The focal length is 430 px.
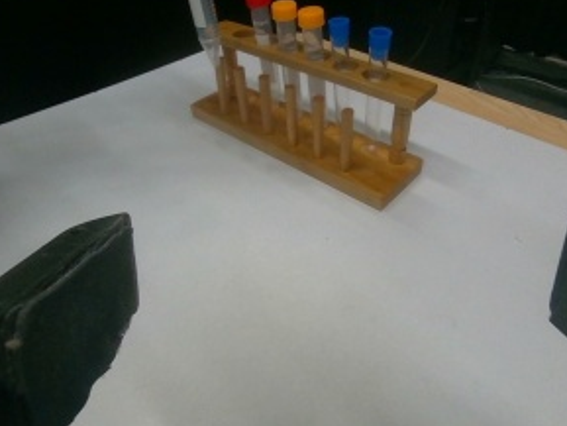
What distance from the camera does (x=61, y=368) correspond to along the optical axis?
0.065m

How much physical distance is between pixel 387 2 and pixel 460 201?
54.10 inches

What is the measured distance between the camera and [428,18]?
4.771 feet

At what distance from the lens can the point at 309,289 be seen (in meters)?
0.289

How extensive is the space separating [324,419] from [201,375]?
0.243ft

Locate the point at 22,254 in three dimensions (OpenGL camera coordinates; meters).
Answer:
(-0.195, -0.031, -0.326)

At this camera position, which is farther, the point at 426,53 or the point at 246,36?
the point at 426,53

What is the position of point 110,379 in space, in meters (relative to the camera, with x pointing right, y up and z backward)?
(-0.099, -0.096, -0.249)

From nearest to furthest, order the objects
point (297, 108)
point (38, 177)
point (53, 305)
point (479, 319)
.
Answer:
point (53, 305) → point (479, 319) → point (297, 108) → point (38, 177)

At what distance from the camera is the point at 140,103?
0.492m

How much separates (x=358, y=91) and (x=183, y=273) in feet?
0.632

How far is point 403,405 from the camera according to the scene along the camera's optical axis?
0.230 metres

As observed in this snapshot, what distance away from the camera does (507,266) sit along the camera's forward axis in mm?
296

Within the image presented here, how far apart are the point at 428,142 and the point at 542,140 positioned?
13.7cm

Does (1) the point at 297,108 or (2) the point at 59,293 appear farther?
(1) the point at 297,108

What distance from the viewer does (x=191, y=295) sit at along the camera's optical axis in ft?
0.953

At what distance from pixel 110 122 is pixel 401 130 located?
307mm

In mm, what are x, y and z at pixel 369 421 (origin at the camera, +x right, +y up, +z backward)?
(46, -110, -225)

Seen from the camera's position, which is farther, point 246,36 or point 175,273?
point 246,36

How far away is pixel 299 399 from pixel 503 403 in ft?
0.363

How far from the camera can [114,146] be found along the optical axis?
0.428 m

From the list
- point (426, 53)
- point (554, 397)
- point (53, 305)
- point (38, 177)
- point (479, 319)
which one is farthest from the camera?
point (426, 53)

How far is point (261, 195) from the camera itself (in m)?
0.364
